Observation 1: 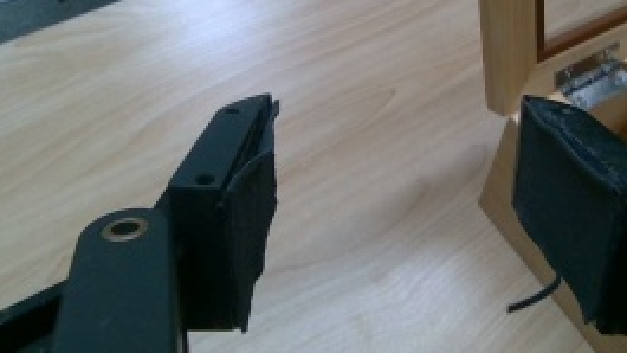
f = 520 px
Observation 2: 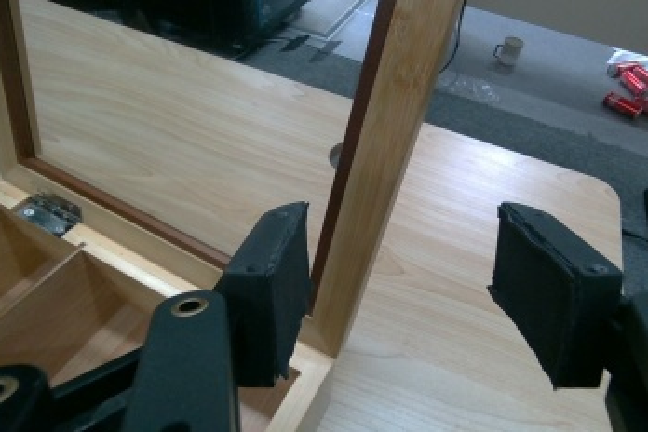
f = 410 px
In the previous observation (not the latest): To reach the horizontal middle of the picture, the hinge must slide left.
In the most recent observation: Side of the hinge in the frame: left.
